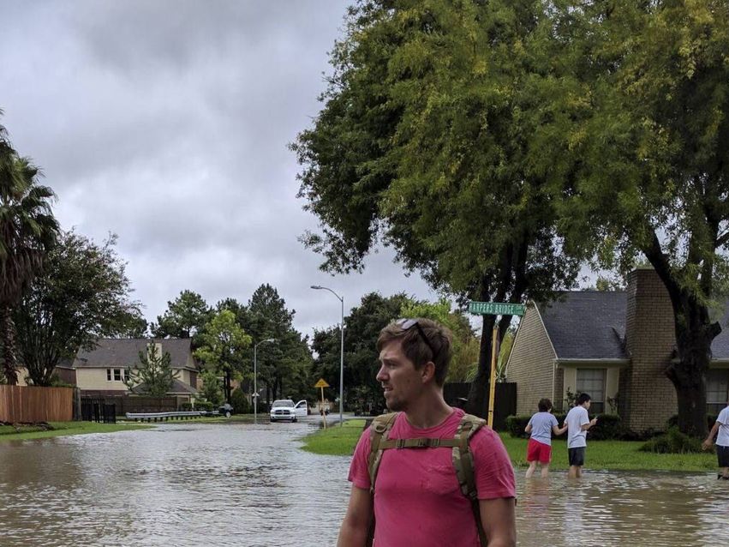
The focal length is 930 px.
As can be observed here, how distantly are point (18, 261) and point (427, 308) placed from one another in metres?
37.0

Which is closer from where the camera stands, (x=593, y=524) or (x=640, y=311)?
(x=593, y=524)

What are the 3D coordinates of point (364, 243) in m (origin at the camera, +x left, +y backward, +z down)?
(0.00, -29.90, -0.97)

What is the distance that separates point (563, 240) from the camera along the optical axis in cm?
2503

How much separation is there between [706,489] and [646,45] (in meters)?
8.56

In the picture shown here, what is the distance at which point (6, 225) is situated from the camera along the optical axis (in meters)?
38.0

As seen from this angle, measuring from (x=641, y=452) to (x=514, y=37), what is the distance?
1079cm

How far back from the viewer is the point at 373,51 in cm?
2423

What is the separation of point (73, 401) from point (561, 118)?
124 feet

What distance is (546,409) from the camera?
50.7 ft

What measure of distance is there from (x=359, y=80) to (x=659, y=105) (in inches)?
340

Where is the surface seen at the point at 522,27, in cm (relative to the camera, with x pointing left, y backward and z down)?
(-397, -2365, -621)

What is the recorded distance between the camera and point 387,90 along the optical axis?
23.7m

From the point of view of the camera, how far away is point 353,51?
82.4ft

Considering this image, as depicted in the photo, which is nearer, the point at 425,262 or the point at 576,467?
the point at 576,467

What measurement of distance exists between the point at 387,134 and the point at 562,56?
19.8ft

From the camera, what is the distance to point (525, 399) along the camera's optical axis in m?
38.1

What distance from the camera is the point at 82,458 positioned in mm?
22677

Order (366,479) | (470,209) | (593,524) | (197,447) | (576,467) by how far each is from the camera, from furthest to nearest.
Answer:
(197,447)
(470,209)
(576,467)
(593,524)
(366,479)

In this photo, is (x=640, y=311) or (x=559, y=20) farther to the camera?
(x=640, y=311)

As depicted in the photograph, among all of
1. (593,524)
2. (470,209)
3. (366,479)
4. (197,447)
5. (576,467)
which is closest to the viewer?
(366,479)

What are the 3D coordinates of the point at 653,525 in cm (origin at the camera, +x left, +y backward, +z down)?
(-341, -1111, 298)

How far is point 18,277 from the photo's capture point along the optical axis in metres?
38.5
